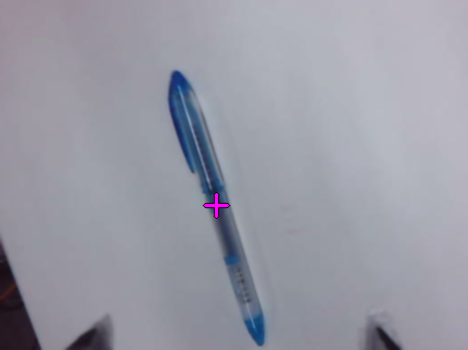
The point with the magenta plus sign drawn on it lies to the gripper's left.
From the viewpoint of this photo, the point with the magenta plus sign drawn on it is 22 cm away.
